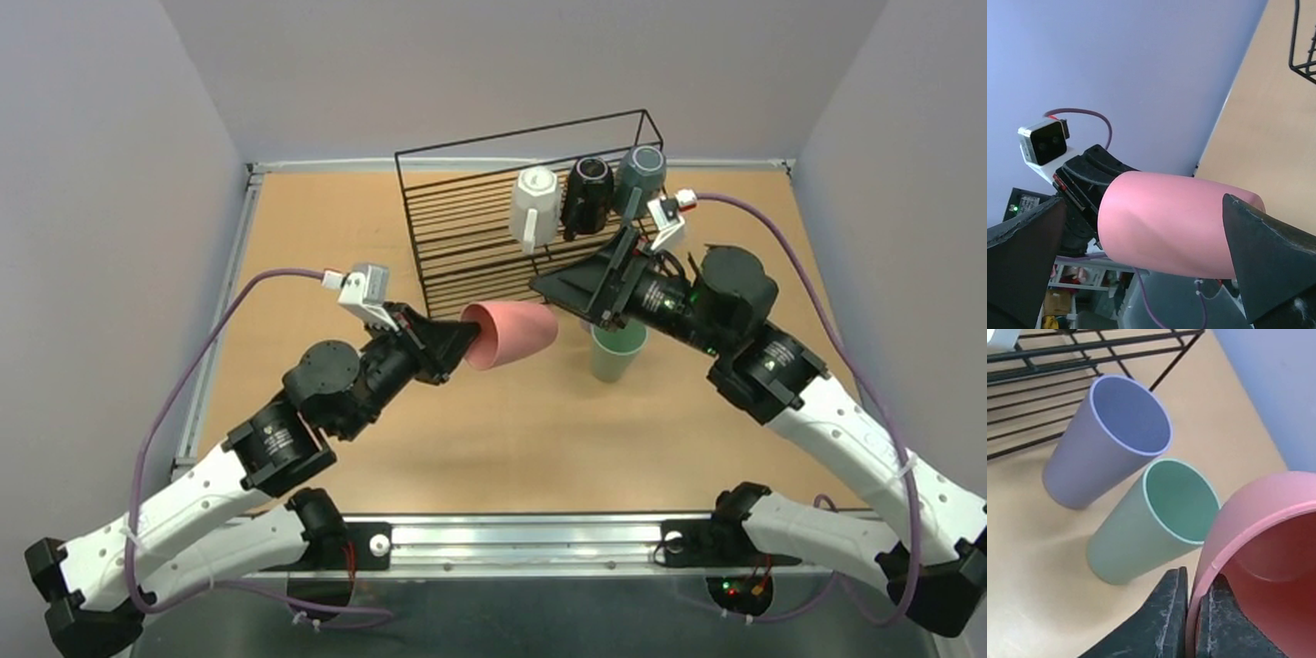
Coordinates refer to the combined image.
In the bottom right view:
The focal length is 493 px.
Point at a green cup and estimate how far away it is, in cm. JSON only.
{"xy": [1152, 522], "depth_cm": 40.6}
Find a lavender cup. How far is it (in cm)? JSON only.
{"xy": [1105, 440], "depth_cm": 41.4}
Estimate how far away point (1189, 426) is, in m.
0.71
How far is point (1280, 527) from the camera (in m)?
0.20
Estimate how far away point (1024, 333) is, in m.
0.57
